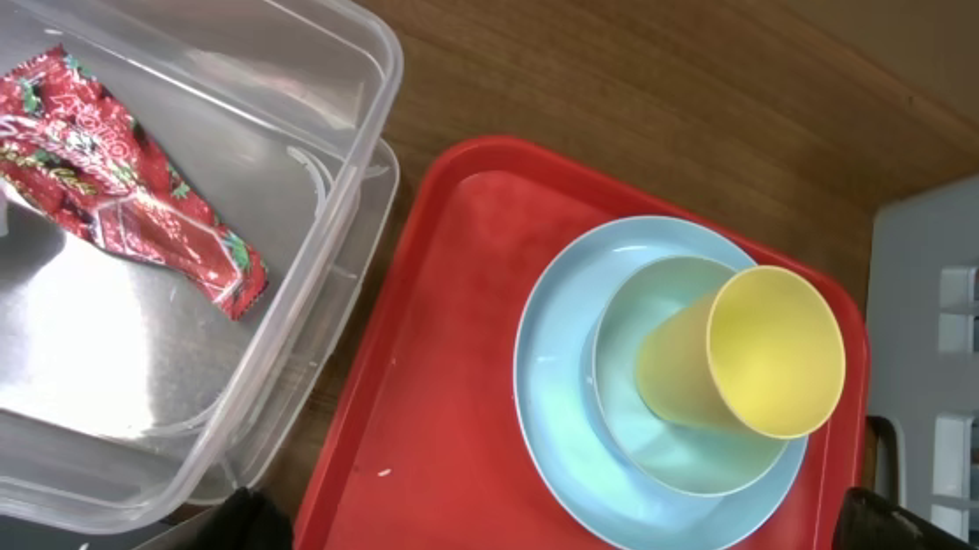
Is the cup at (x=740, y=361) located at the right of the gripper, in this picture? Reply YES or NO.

YES

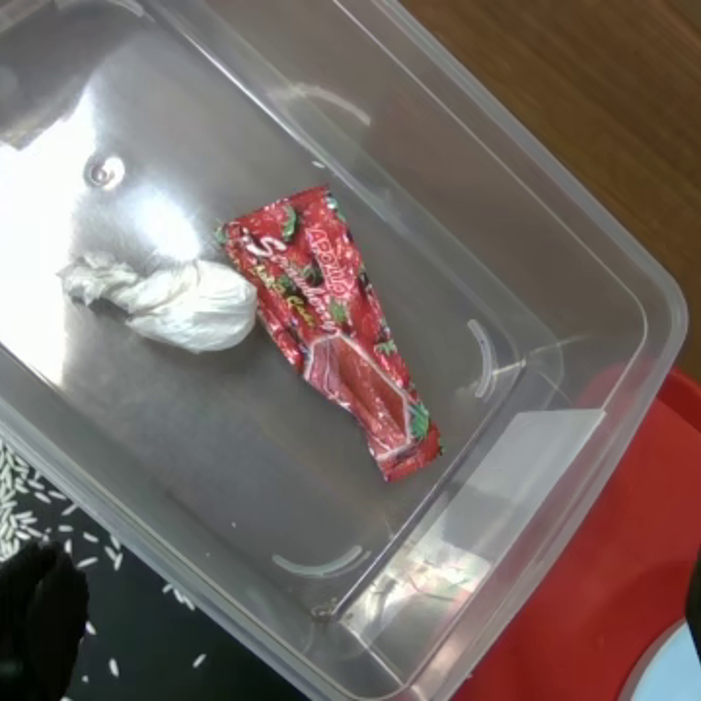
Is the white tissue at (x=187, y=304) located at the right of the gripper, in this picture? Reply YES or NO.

NO

